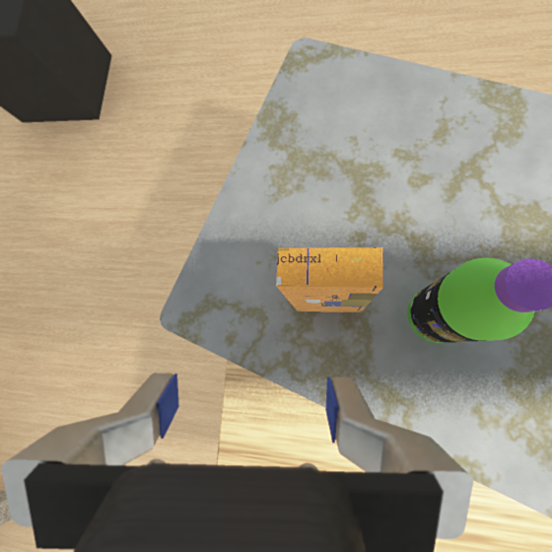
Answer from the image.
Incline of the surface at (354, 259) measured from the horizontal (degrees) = 0
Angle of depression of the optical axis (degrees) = 75
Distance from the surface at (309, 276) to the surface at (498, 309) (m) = 0.121
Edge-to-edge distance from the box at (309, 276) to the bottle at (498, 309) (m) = 0.050
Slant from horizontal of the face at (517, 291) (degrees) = 0
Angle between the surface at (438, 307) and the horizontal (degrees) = 90
